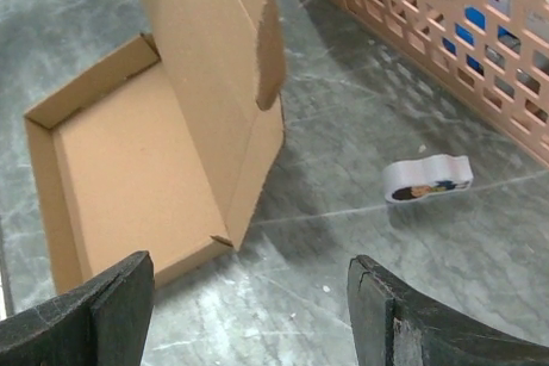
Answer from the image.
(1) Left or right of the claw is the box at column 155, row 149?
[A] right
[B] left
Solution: B
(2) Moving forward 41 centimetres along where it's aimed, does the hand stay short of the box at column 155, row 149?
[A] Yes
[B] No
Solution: B
